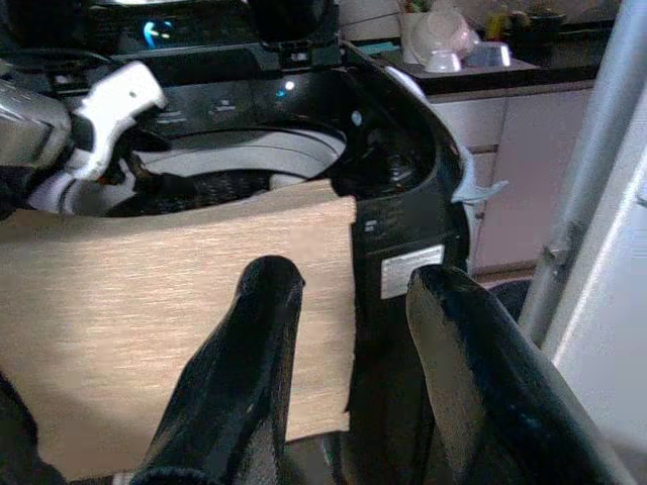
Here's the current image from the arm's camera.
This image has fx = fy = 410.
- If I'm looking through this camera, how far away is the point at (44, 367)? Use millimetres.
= 367
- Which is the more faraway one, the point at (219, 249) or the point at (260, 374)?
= point at (219, 249)
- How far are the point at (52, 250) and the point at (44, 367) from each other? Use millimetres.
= 121
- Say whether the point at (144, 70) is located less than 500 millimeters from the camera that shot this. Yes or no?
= yes
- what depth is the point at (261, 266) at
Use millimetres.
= 97
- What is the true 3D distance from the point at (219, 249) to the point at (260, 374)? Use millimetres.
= 282
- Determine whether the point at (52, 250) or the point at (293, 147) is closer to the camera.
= point at (52, 250)
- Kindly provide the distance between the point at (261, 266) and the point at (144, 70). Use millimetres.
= 317
